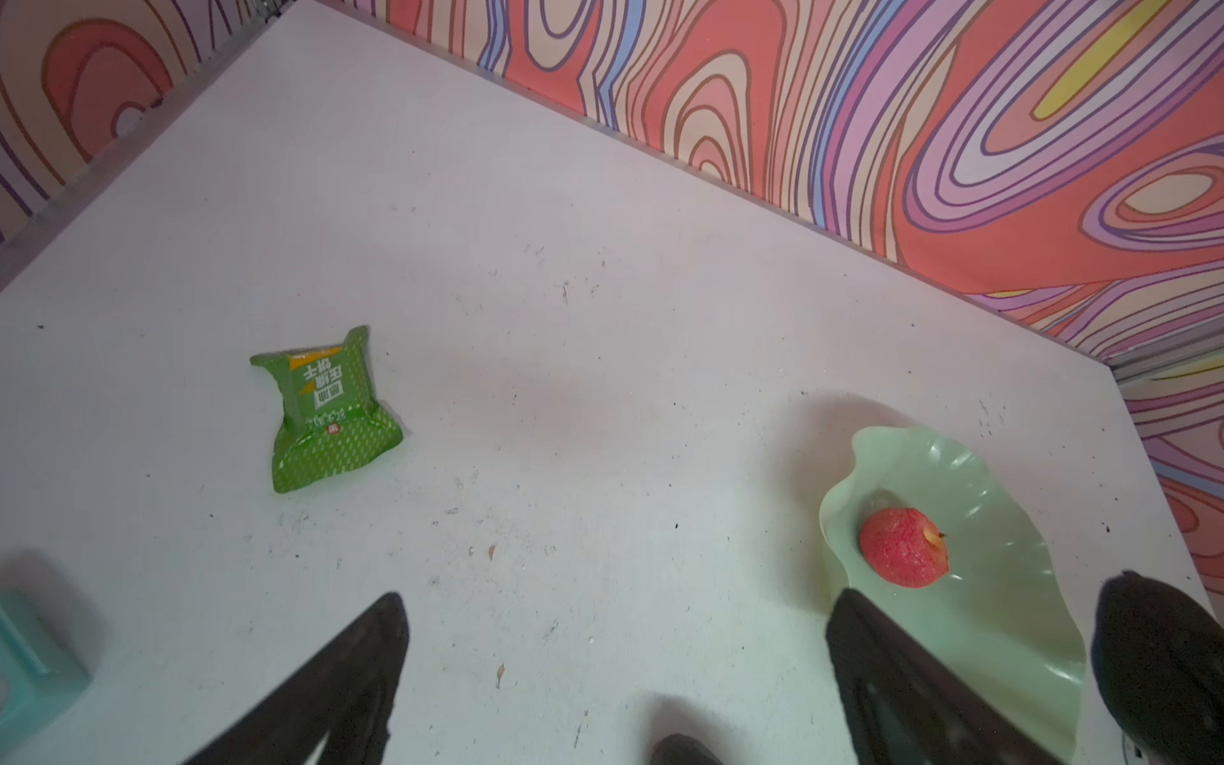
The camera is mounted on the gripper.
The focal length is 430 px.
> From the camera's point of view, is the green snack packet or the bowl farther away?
The bowl.
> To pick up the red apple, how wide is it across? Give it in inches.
2.2 inches.
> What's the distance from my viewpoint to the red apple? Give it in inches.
12.6 inches.
